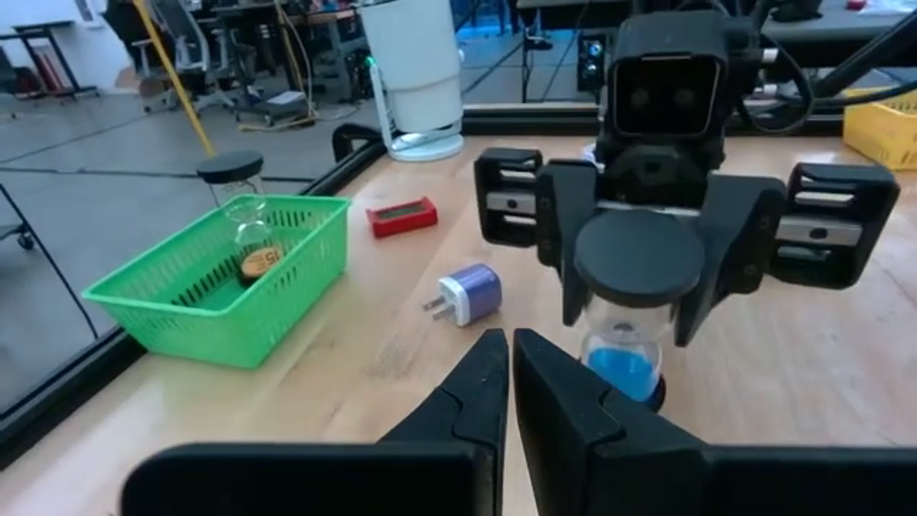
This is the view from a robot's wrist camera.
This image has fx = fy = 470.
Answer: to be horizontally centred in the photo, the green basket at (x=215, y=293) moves right.
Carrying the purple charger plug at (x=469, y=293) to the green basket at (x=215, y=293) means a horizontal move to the left in the frame.
